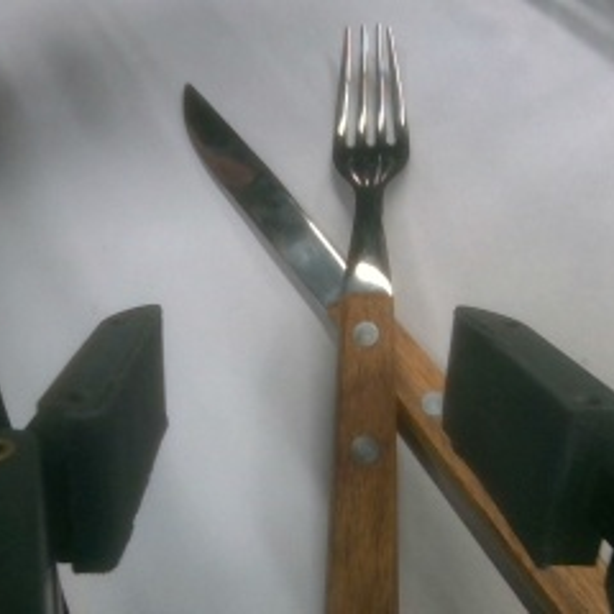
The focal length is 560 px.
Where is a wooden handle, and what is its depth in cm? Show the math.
Position in the image: (362, 553)
Endpoints: (336, 454), (395, 454)
Size in the image = 395 − 336 = 59 px
True size ≈ 1.3 cm
Depth = focal length × true size / size in the image = 560 × 1.3 / 59 = 12.3 cm
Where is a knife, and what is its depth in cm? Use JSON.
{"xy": [556, 589], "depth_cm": 11.2}
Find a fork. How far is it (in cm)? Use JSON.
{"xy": [369, 149], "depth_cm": 17.7}
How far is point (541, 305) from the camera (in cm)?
14.9
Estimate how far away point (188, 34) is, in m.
0.217
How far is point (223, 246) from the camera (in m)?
0.173
